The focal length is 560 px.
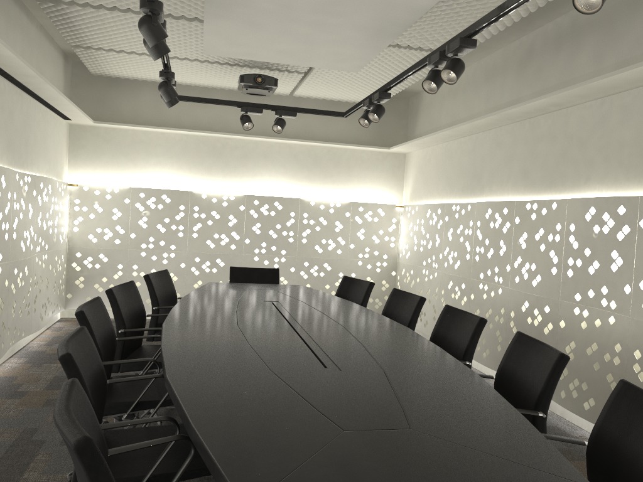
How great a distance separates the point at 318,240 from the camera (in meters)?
6.25

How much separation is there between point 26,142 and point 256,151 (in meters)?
2.43

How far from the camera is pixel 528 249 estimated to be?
393 centimetres

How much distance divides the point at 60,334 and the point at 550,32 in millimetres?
4755

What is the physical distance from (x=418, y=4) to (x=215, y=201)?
13.3 ft

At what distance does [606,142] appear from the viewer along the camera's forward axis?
332 centimetres

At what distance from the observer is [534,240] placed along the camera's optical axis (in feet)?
12.7

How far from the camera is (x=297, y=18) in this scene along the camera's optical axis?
271 cm

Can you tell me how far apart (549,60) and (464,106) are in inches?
49.9

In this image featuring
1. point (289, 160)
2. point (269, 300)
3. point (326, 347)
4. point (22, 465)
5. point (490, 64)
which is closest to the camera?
point (326, 347)

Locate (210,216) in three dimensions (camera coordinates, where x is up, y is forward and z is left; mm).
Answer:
(260, 5994, 1193)

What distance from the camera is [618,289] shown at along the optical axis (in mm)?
3089

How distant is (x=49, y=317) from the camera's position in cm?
514

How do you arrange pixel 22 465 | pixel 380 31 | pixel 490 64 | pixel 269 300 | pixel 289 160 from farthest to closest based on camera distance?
pixel 289 160
pixel 490 64
pixel 269 300
pixel 380 31
pixel 22 465

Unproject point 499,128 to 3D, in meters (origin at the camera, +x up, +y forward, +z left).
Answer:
(0.91, 4.54, -1.45)

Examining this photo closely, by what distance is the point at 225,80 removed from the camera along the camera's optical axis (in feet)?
17.8

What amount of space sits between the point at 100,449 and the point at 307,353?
98 centimetres

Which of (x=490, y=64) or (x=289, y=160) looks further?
(x=289, y=160)

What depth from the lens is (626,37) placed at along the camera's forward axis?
10.5 ft

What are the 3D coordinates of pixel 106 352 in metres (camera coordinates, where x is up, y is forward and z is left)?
(-0.51, 2.53, 0.98)

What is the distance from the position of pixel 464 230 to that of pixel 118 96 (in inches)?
150

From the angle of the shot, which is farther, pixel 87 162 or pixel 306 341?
pixel 87 162

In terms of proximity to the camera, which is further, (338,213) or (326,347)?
(338,213)
